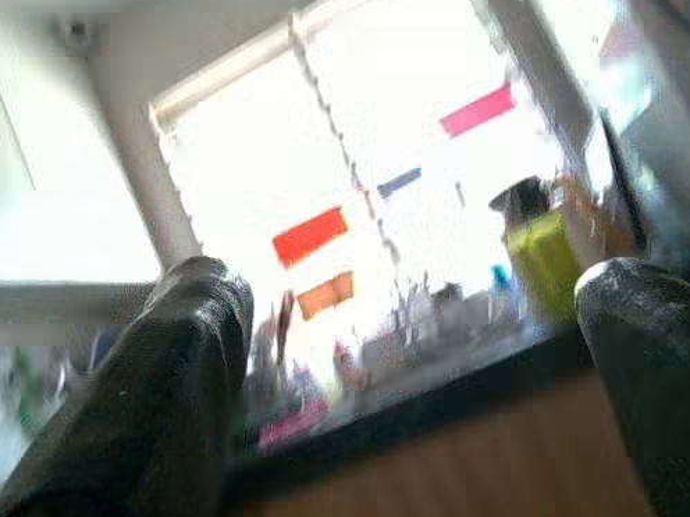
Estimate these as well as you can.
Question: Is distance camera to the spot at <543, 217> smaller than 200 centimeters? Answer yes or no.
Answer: Yes

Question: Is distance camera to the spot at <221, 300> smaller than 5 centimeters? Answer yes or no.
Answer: No

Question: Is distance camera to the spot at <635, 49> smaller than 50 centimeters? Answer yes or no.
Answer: No

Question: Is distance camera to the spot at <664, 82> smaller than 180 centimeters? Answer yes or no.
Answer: Yes

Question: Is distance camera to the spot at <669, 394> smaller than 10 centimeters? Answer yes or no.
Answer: Yes

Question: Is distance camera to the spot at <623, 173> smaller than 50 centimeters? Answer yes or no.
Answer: No

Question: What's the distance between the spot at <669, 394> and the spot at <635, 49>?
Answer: Around 116.2 centimeters.

